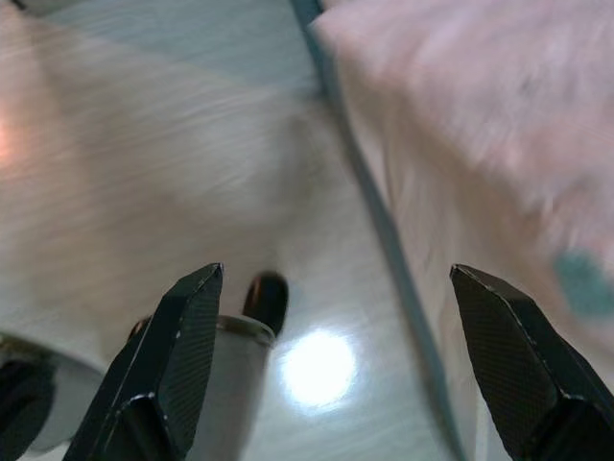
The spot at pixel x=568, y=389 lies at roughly 0.07 meters from the camera.
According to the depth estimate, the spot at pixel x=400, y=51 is 0.27 meters from the camera.
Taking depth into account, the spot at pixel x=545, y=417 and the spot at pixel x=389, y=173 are 0.31 meters apart.
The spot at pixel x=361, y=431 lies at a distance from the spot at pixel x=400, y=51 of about 0.57 meters.
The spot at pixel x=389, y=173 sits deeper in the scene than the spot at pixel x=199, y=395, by 0.27 meters.
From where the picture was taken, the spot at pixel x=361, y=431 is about 0.61 meters away.
